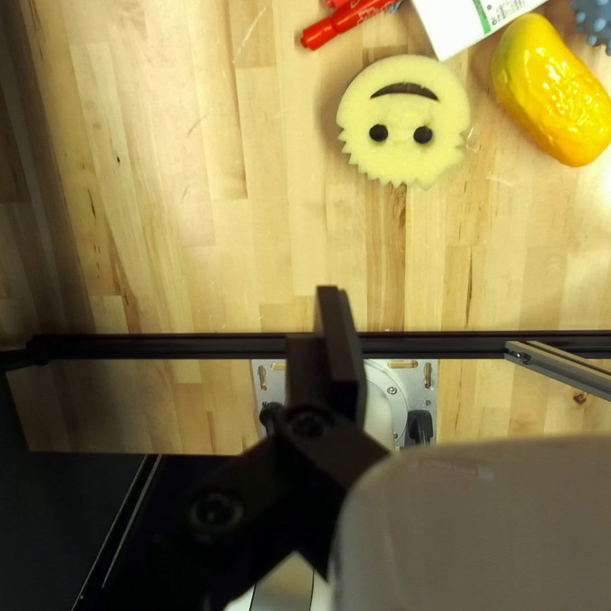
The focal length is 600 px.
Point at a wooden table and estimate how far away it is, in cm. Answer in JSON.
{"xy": [157, 227], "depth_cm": 57.5}
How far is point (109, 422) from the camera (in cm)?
68.8
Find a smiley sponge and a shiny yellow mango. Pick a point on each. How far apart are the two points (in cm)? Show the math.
Smiley sponge: at (407, 119), depth ≈ 47.0 cm
Shiny yellow mango: at (556, 96), depth ≈ 43.6 cm
Offset across the image ≈ 10.1 cm
Depth offset = 47.0 - 43.6 = 3.4 cm
Distance = sqrt(offset across the image^2 + depth offset^2) = sqrt(10.1^2 + 3.4^2) = 10.7 cm
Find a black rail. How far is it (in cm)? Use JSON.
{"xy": [180, 345], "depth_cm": 61.4}
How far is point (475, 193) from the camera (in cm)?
52.0
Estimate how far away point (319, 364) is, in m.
0.125
